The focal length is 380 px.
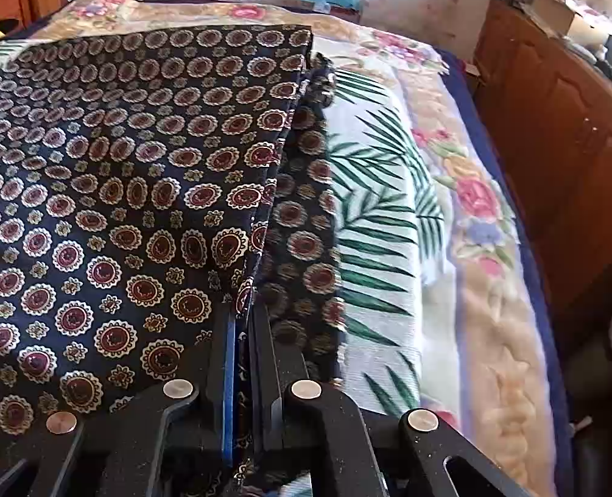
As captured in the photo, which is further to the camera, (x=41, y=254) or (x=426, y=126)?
(x=426, y=126)

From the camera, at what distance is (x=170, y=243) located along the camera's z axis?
0.529 ft

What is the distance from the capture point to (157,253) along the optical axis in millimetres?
159

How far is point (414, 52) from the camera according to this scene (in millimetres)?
1127

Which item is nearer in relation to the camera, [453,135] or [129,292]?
[129,292]

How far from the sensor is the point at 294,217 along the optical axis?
184 millimetres

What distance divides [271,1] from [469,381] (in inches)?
76.82

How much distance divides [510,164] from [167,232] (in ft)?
5.17

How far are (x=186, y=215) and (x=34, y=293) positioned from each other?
0.264 ft

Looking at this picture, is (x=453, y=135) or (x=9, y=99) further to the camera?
(x=453, y=135)

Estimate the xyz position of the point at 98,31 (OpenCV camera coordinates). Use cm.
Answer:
(-63.8, -69.2, 92.4)

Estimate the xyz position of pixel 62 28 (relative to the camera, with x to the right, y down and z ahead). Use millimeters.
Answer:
(-769, -719, 882)

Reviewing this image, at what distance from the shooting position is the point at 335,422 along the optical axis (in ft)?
0.23

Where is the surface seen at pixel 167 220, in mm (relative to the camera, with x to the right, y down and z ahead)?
(-63, -13, 165)

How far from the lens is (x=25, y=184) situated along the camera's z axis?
0.561 feet

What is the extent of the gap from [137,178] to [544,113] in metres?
1.47

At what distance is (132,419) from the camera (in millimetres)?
65

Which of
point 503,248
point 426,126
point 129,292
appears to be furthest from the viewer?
point 426,126

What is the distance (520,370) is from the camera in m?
0.44

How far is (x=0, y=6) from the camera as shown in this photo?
0.76 metres

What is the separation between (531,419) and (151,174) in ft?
1.69

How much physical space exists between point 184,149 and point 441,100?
0.93 metres

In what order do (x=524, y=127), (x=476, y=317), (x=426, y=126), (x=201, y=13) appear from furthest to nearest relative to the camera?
(x=524, y=127), (x=201, y=13), (x=426, y=126), (x=476, y=317)
